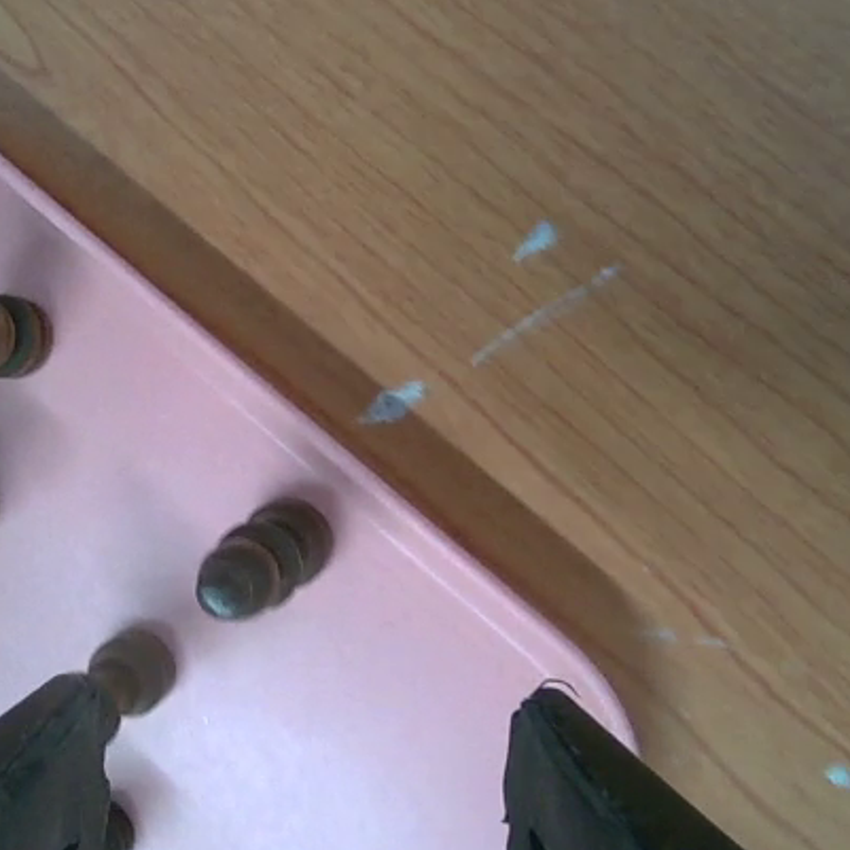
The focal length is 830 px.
What is the two-direction offset between the gripper axis and the pink tray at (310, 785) in meters? Reply in plain English.

Correction is 0.001 meters left and 0.063 meters down.

What is the remaining forward travel for the fingers to reach the pink tray in meters? Reply in plain English.

That'd be 0.047 meters.

